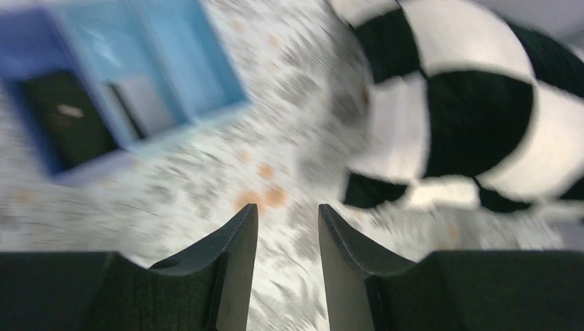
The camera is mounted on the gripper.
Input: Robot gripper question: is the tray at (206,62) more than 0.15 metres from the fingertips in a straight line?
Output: yes
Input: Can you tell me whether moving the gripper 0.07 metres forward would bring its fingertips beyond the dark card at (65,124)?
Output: no
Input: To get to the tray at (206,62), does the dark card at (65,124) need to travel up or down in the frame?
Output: up
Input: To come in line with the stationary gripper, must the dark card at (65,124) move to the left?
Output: no
